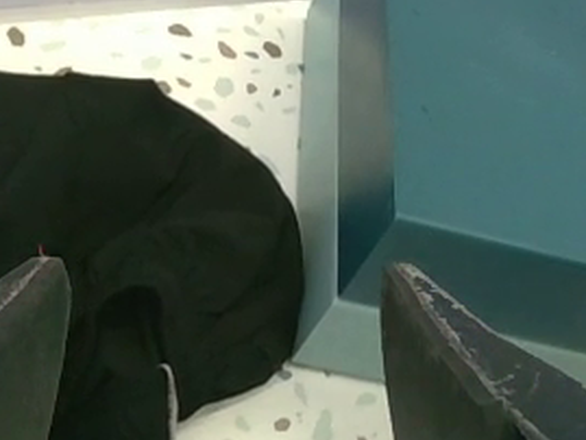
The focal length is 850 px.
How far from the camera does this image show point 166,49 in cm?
65.3

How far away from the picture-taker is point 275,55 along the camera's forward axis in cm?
68.7

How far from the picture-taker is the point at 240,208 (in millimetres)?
515

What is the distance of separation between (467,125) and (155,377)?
0.213 m

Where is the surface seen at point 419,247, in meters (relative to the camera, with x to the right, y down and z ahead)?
(0.062, 0.013, 0.426)

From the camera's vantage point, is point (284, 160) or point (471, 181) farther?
point (284, 160)

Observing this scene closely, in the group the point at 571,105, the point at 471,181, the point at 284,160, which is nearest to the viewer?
the point at 471,181

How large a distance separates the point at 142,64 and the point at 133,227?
16.6cm

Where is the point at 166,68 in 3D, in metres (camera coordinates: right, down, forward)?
(-0.097, -0.116, 0.641)

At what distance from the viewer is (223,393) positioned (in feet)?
1.597

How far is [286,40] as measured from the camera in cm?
70.2

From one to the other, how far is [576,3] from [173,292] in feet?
1.131

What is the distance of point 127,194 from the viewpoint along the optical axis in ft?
1.704

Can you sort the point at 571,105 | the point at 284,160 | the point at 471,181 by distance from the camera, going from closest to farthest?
1. the point at 471,181
2. the point at 571,105
3. the point at 284,160

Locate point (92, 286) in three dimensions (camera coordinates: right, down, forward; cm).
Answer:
(-10.7, 3.5, 45.6)

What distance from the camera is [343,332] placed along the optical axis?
495 mm

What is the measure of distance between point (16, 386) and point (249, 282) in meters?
0.367

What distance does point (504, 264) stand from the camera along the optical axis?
436 mm

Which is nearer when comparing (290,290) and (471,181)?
(471,181)

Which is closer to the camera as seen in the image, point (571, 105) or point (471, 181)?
point (471, 181)

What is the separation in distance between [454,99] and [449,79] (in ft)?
0.051

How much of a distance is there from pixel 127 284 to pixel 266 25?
347 mm

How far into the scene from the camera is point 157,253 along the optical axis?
45.3cm
